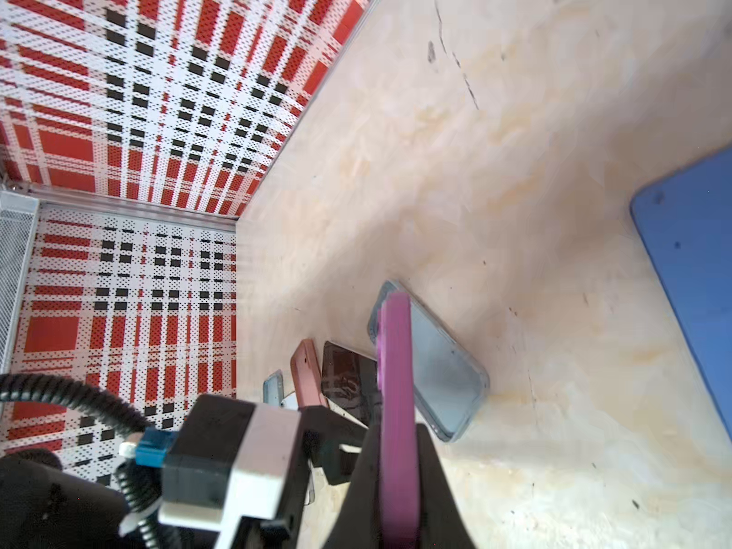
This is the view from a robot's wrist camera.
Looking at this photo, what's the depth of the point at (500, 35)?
approximately 249 mm
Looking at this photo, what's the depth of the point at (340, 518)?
approximately 63 mm
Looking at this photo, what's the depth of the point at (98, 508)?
approximately 161 mm
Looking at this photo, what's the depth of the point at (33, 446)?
approximately 630 mm
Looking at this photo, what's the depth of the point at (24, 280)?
approximately 664 mm
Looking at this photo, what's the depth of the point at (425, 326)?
approximately 296 mm
